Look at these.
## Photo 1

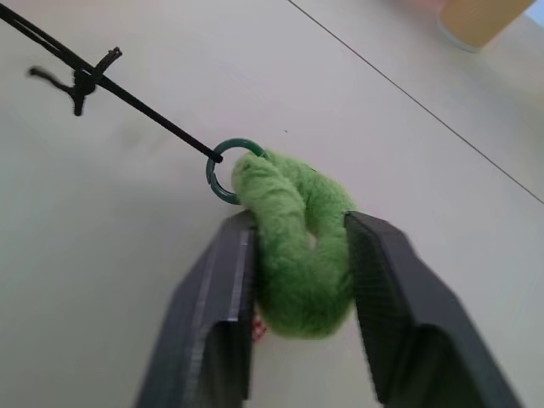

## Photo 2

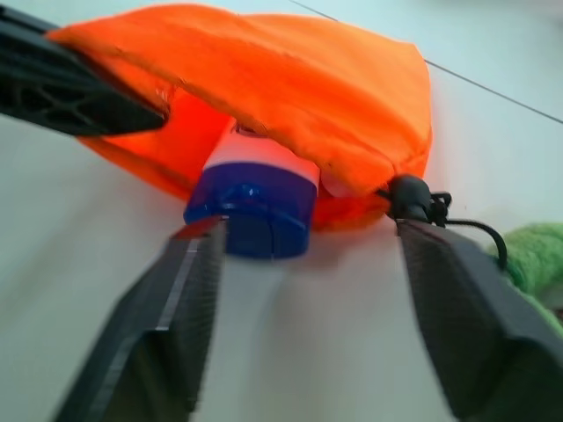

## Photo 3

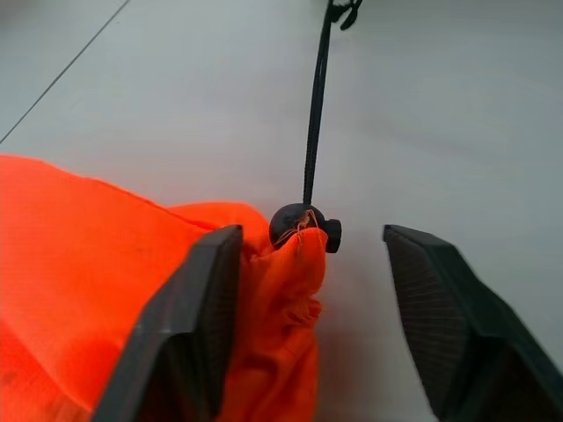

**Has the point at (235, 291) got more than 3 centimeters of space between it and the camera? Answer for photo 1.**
Yes

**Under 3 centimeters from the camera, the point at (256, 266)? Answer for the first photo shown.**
No

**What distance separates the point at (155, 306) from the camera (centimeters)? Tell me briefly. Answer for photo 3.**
6.4 centimeters or so.

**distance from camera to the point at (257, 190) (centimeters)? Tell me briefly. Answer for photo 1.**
9.6 centimeters or so.

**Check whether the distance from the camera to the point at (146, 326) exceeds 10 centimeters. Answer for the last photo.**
No

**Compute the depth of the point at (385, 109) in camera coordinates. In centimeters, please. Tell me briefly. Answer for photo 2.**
Depth: 12.7 centimeters.

